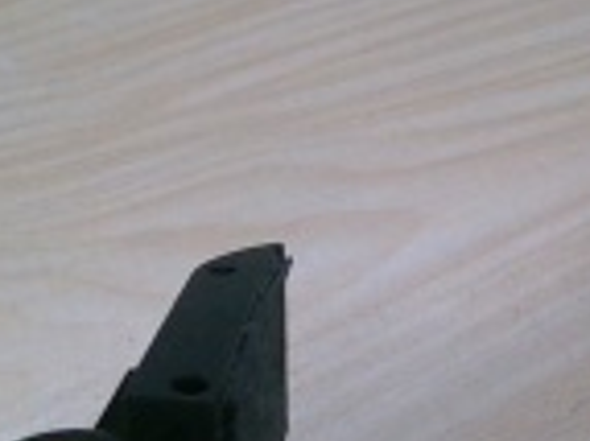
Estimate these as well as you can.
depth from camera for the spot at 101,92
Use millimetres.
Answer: About 233 mm
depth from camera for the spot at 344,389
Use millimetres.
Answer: About 186 mm
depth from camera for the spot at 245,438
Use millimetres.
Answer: About 87 mm
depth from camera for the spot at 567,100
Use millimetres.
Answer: About 247 mm
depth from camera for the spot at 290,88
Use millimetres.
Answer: About 240 mm
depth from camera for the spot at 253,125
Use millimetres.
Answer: About 231 mm
